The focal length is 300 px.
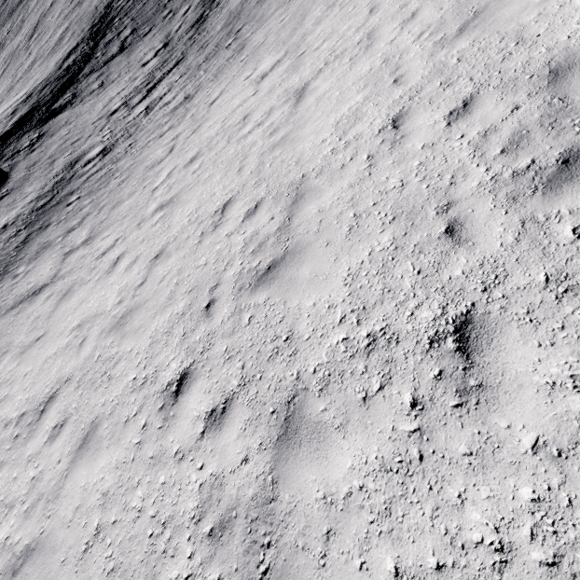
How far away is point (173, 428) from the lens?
14.6 ft

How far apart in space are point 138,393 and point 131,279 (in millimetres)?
3607

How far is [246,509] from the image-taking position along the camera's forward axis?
335 cm

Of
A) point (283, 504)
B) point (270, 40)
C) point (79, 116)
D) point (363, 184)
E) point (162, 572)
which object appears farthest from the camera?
point (79, 116)

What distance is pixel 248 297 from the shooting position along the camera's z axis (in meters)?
5.13

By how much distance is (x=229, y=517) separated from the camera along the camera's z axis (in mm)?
3401

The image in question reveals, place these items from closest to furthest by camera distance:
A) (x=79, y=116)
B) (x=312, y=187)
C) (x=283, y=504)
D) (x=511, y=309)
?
(x=511, y=309), (x=283, y=504), (x=312, y=187), (x=79, y=116)

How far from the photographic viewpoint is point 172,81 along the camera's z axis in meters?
16.8

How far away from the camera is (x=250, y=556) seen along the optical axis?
3.10 metres

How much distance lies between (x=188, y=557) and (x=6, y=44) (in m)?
81.5

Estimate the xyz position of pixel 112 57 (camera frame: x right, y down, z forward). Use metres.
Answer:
(-14.04, -18.40, 23.44)

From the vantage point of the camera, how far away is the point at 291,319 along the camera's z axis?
174 inches

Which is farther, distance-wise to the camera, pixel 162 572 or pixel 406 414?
pixel 162 572

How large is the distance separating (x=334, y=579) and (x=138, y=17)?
3471cm

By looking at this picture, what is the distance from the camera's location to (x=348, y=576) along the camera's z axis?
2611 millimetres

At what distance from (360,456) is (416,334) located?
141 centimetres

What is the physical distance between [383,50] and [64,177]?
59.2 feet

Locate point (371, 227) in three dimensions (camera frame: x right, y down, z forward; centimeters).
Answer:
(123, -93, 447)

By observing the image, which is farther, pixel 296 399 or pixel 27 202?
pixel 27 202

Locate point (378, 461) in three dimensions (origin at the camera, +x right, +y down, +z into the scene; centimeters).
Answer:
(86, 166, 292)

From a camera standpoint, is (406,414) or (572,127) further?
(572,127)

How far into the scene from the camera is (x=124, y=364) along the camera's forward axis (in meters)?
5.96

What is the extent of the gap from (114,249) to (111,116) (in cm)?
1444
